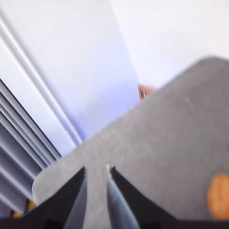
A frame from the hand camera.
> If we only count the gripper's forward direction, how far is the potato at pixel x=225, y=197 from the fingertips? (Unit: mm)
261 mm
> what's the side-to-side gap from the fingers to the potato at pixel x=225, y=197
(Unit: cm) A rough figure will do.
Right 24 cm
